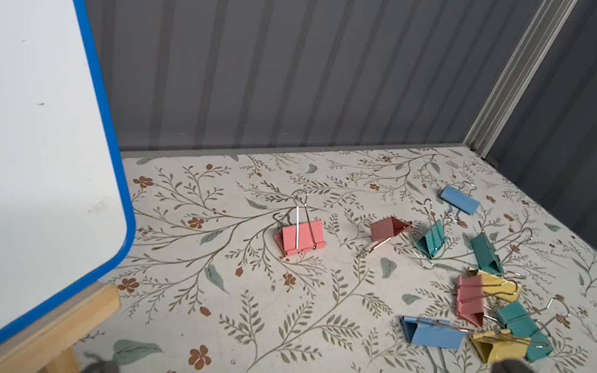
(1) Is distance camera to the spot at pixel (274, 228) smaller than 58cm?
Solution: yes
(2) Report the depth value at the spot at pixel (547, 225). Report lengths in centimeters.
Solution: 60.1cm
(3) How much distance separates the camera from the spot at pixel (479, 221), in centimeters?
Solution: 55.0cm
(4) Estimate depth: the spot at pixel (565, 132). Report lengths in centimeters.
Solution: 68.6cm
